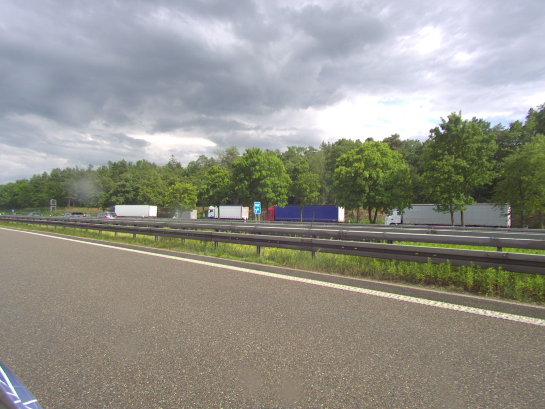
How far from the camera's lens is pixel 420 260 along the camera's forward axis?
6478mm

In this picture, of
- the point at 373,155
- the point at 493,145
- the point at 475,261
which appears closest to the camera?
the point at 475,261

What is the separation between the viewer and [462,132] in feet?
108

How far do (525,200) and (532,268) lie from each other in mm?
36283

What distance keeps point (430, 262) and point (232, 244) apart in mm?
5667

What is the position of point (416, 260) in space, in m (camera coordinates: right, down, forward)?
(2.77, 1.05, 6.55)

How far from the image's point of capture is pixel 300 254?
349 inches

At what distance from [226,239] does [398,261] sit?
5310 millimetres

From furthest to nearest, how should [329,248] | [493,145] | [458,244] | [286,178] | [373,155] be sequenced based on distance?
1. [286,178]
2. [373,155]
3. [493,145]
4. [329,248]
5. [458,244]

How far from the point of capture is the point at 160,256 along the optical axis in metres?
10.4

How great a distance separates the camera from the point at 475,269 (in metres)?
5.99

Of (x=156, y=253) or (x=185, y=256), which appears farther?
(x=156, y=253)

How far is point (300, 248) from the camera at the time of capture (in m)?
8.53

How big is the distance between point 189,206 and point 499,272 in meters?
63.4

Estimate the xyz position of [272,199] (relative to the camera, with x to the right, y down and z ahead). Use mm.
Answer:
(-44, -749, 48401)

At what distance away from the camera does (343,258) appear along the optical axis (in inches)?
308

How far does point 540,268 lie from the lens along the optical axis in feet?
17.4

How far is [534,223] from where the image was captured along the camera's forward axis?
53.4 meters

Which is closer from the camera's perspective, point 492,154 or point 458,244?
point 458,244

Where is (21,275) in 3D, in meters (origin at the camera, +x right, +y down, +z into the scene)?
(-5.66, 1.57, 7.66)

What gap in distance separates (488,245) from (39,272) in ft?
31.4

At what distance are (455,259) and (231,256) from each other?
5.91m

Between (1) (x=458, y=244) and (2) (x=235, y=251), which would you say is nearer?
(1) (x=458, y=244)
